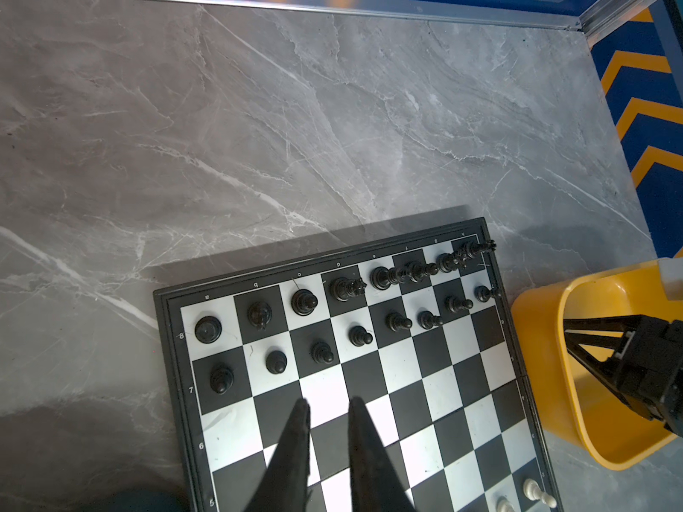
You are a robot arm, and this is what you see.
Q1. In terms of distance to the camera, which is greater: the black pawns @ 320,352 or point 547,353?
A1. Point 547,353.

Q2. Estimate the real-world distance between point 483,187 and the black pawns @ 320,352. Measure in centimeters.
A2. 27.2 cm.

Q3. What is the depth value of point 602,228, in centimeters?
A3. 42.3 cm.

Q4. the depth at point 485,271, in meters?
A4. 0.307 m.

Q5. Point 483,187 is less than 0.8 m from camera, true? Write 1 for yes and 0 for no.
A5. 1

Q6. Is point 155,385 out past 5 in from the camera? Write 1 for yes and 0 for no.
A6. 1

